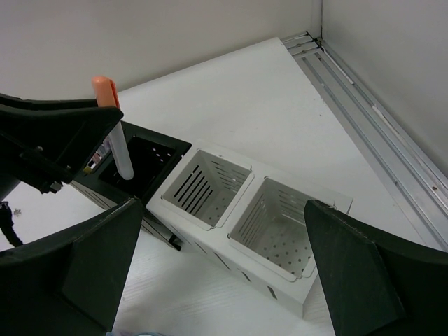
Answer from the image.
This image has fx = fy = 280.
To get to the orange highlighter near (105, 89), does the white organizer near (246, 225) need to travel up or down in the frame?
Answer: up
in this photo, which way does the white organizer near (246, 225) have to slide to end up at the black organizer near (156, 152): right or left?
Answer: left
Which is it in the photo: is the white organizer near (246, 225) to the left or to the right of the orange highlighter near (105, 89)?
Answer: right
